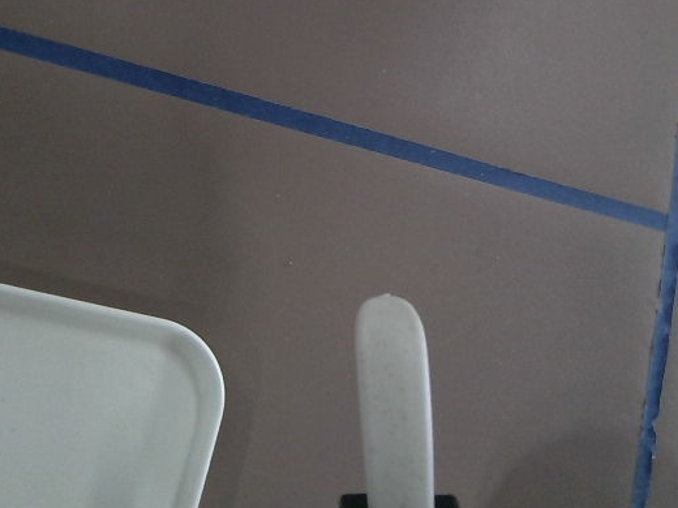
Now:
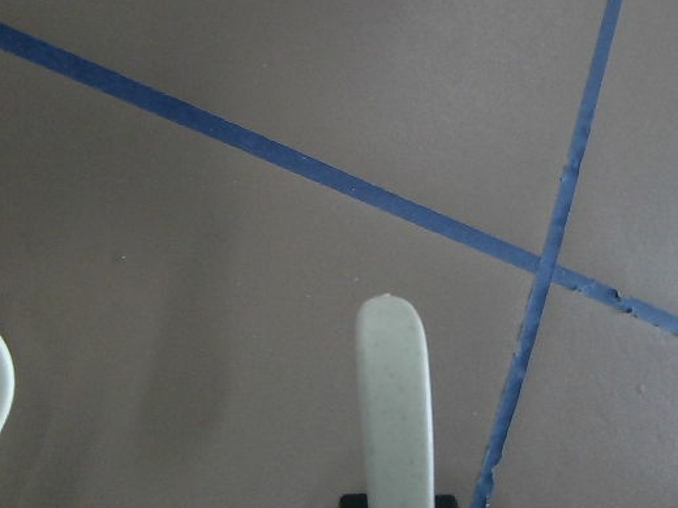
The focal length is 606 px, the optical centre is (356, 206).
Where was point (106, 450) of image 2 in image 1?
[303, 436]
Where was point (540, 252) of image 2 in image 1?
[667, 209]
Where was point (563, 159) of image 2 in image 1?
[676, 117]
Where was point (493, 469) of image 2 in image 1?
[653, 423]
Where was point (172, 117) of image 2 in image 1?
[314, 132]
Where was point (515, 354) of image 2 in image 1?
[658, 311]
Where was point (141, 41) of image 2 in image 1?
[277, 67]
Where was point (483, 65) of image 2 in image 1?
[584, 39]
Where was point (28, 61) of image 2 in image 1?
[186, 101]
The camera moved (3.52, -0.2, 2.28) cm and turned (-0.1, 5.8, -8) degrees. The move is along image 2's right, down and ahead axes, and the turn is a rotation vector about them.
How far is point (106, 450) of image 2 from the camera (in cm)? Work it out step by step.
Same point in image 1: (303, 436)
Lens distortion: small
Corrected for the turn = (303, 436) rotated by (0.1, -5.8, 8) degrees = (208, 425)
Parallax in x = 208 - 106 = 102 px
Pixels from centre = 208 - 356 = -148 px
Depth = (focal length × move right - pixels from centre × move ahead) / parallax = (606 × 3.52 - (-148) × 2.28) / 102 = (2133.12 - (-337.44)) / 102 = 2470.56 / 102 = 24.2 cm
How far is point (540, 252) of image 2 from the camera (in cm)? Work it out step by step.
Same point in image 1: (667, 209)
Lens distortion: small
Corrected for the turn = (667, 209) rotated by (0.1, -5.8, 8) degrees = (590, 245)
Parallax in x = 590 - 540 = 50 px
Pixels from centre = 590 - 356 = 234 px
Depth = (focal length × move right - pixels from centre × move ahead) / parallax = (606 × 3.52 - 234 × 2.28) / 50 = (2133.12 - 533.52) / 50 = 1599.6 / 50 = 32.0 cm
